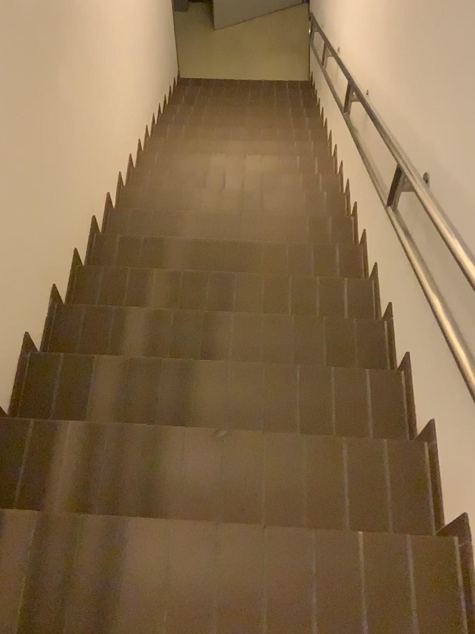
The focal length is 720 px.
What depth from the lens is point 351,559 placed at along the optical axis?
5.32 feet

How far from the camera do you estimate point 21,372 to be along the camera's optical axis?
219 cm

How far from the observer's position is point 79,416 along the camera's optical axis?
6.86ft

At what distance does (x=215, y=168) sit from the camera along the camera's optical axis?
4.12m

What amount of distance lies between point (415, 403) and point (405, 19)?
48.5 inches

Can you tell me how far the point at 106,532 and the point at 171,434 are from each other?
0.37m

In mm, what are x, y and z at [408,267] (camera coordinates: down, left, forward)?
(-146, -501, 2119)

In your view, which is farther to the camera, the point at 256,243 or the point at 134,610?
the point at 256,243

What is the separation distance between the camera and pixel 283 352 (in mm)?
2421

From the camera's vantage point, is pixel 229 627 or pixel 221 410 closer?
pixel 229 627

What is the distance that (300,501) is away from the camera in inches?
73.3

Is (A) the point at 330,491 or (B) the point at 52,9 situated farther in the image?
(B) the point at 52,9

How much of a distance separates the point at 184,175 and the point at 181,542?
271cm

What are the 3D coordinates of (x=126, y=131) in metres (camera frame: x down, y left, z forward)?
(-1.04, 0.62, 3.98)

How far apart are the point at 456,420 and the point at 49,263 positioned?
1497 mm

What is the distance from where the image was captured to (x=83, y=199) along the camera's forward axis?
9.83 feet

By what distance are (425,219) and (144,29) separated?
3058 mm

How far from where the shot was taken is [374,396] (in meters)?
2.21

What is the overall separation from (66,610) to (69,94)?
1852mm

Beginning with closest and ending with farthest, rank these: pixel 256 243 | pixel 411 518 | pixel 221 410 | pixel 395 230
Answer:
pixel 411 518, pixel 221 410, pixel 395 230, pixel 256 243

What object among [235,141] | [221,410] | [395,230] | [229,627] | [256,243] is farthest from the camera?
[235,141]

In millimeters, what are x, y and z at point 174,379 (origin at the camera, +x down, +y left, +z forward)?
(192, 195, 2230)

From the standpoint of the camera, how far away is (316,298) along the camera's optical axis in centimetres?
278
